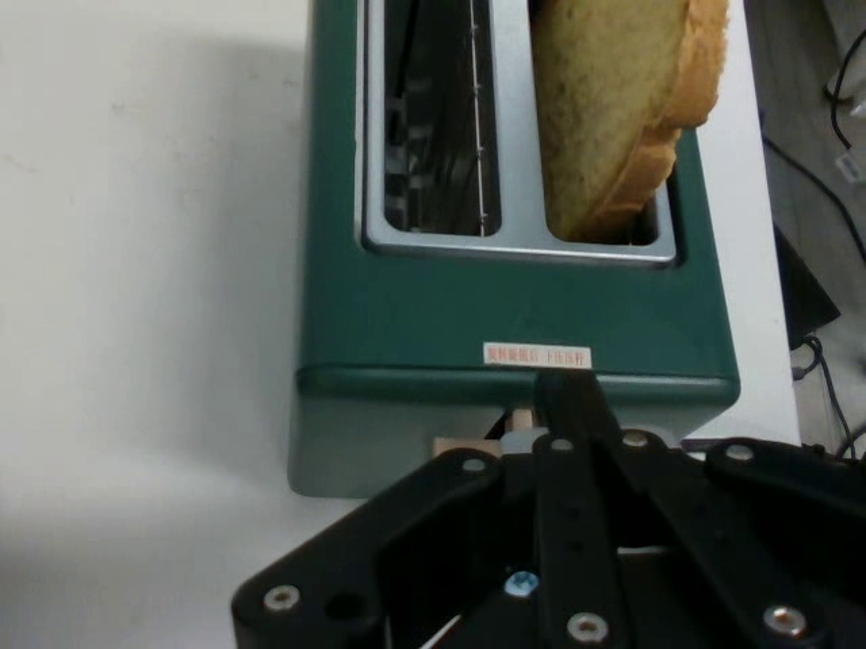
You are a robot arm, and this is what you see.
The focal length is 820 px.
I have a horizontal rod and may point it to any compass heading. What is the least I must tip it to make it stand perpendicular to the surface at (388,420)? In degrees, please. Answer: 0
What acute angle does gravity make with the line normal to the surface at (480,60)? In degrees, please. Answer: 83
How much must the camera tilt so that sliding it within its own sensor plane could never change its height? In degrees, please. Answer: 24
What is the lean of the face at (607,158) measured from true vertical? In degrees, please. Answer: 8
